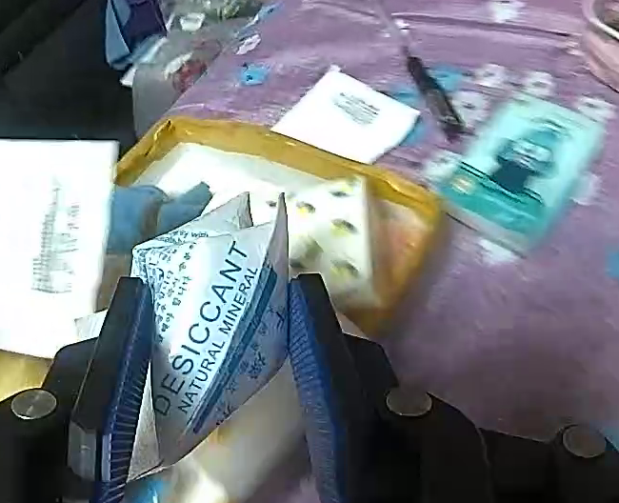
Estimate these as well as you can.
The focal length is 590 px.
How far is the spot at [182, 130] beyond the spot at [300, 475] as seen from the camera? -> 113 millimeters more distance.
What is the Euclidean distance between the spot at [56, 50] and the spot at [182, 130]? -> About 840 millimeters apart.
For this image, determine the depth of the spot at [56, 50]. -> It's roughly 1011 millimeters from the lens.
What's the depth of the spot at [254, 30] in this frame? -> Somewhere near 422 millimeters.
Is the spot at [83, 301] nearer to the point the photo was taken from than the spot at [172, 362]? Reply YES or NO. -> NO
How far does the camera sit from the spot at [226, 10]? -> The depth is 961 millimeters.
